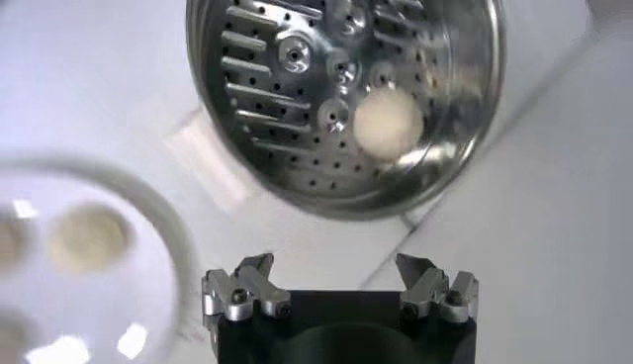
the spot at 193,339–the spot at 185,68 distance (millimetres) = 378
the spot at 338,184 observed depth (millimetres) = 362
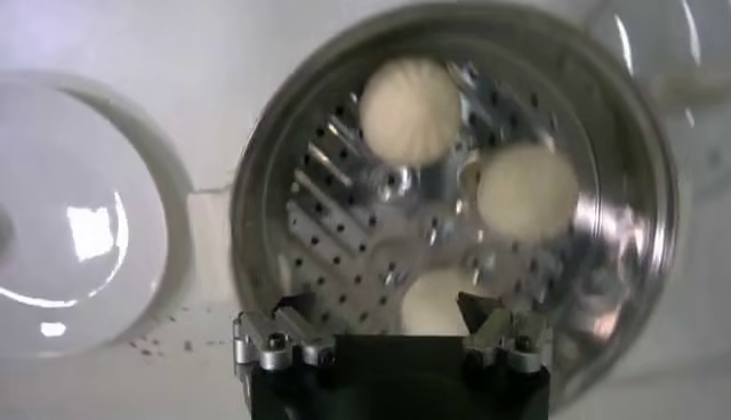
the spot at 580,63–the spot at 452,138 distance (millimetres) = 94
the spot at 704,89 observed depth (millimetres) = 451
